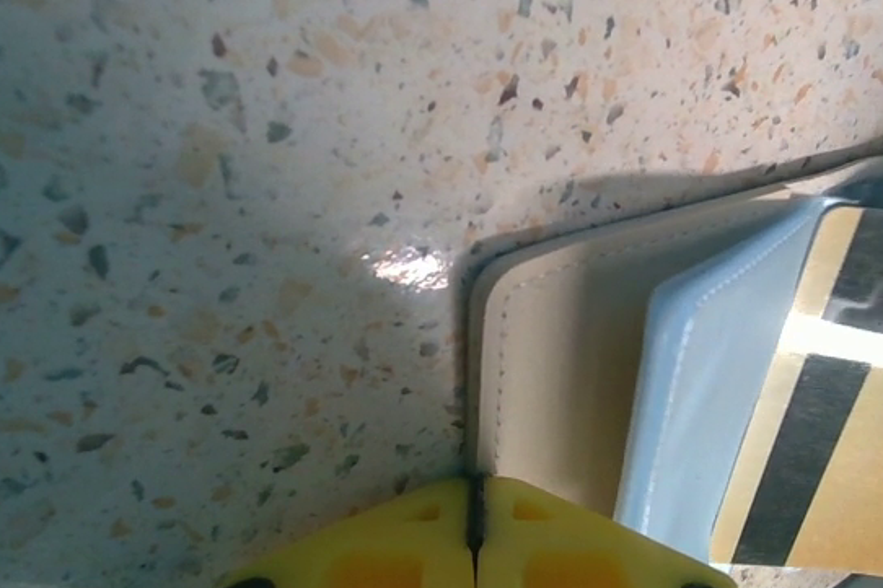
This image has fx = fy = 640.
Query: Is the tan credit card seen at column 859, row 427 less than 14 cm from where the fingers end? Answer yes or no.
Result: yes
